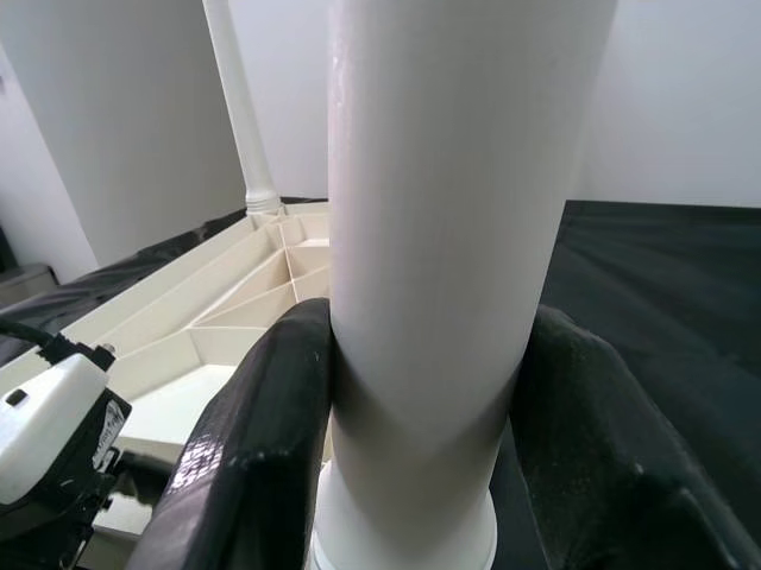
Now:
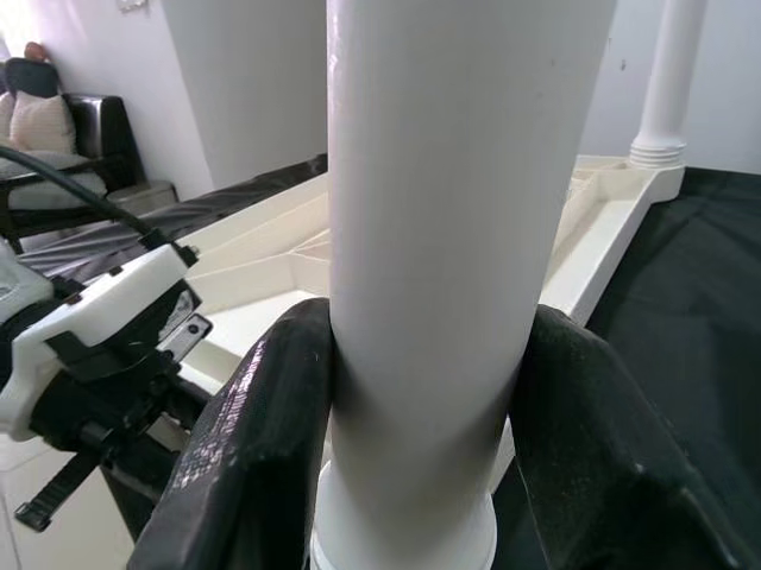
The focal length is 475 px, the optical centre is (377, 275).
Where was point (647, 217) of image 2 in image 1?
hidden
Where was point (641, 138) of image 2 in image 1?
hidden
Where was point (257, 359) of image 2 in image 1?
on the gripper
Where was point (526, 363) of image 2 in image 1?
on the gripper
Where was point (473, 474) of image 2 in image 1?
on the gripper
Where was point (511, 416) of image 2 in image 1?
on the gripper
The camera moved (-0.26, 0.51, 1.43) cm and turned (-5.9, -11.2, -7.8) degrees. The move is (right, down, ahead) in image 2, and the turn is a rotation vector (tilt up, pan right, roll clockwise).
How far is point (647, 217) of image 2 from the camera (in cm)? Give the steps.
Same point in image 1: hidden, so can't triangulate
Depth ≈ 44.2 cm
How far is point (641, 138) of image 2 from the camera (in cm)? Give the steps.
Same point in image 1: hidden, so can't triangulate
Depth ≈ 43.1 cm
